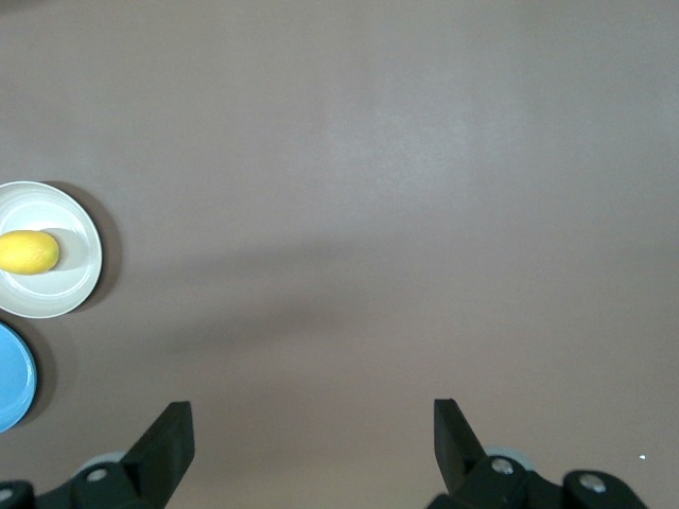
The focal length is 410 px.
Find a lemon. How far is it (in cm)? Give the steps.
Location: (27, 251)
Opposite edges: (30, 230), (30, 275)
Size in the image = 275 − 230 = 45 px
Real size ≈ 6.0 cm
Distance from the camera = focal length × real size ÷ size in the image = 410 × 6.0 ÷ 45 = 54.7 cm
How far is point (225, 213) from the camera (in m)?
0.590
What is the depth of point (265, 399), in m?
0.624
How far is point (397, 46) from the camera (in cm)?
55.7
